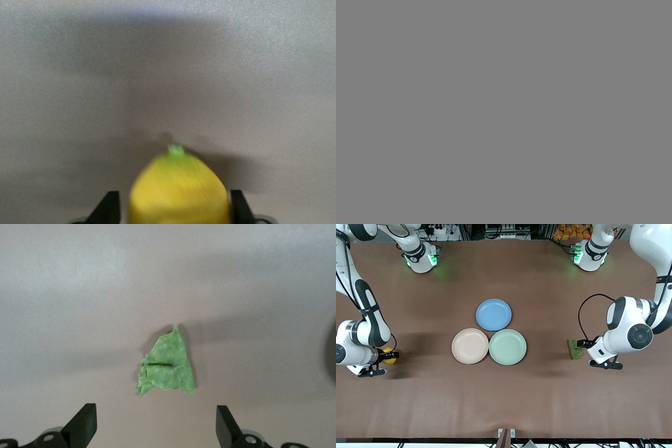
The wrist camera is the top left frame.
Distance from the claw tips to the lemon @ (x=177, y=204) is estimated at 4.6 cm.
